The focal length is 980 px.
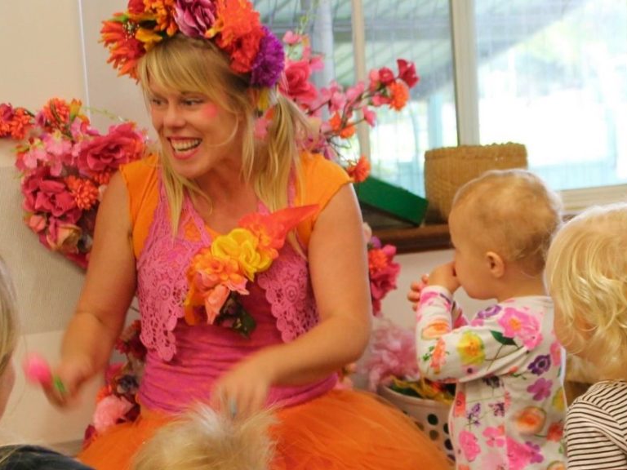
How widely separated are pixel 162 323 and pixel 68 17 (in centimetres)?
63

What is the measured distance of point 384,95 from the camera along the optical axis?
2180mm

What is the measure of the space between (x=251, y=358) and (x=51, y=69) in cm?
78

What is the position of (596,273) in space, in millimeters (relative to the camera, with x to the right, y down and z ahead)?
(389, 53, 1348)

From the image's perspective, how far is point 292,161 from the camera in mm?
1856

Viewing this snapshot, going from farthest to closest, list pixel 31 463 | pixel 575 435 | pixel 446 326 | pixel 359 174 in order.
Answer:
pixel 359 174
pixel 446 326
pixel 575 435
pixel 31 463

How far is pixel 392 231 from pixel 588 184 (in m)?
0.83

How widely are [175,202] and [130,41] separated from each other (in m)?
0.31

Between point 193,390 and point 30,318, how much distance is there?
16.0 inches

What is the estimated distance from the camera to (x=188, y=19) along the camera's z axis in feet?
5.58

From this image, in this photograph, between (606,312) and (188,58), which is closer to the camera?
(606,312)

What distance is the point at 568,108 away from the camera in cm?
308

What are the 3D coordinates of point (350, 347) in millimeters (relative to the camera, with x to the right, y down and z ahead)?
(65, 195, 1713)

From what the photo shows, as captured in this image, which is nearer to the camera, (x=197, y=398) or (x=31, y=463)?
(x=31, y=463)

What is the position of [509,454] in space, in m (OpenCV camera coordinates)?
(0.32, 0.36, 1.61)

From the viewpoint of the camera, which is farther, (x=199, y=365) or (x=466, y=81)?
(x=466, y=81)

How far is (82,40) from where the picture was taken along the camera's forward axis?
195 centimetres

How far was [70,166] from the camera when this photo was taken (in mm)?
1943

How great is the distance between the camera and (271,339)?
5.98 ft

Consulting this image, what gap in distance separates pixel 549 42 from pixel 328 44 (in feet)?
2.36

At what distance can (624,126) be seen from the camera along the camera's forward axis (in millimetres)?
3125

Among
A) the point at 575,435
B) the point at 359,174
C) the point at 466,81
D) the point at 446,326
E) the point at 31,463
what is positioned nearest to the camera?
the point at 31,463

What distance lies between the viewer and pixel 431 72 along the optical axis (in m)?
2.93
